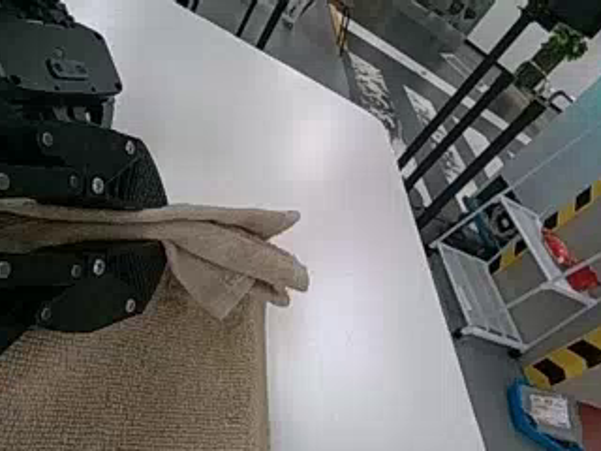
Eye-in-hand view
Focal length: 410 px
The point at 226,391 has a depth from the camera of 0.248 meters.
From where the picture was taken, the point at 261,322 is about 0.298 meters away.
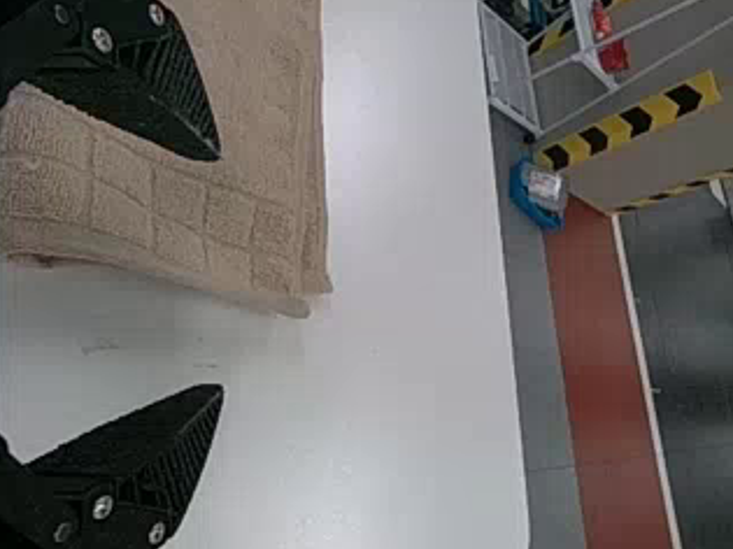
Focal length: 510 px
The point at 636,366 has a depth from the camera of 2.623 meters.
From where the picture was taken, the point at 478,280 is about 0.440 meters away.
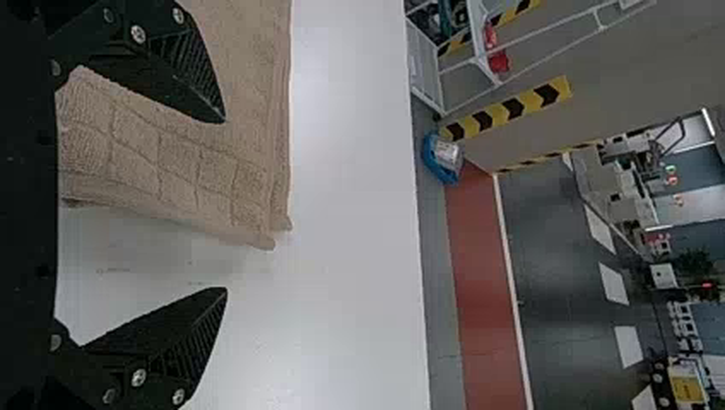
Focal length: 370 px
The point at 269,345 has a depth from the camera of 0.281 meters.
From where the picture was taken, the point at 635,320 is about 6.975 meters away.
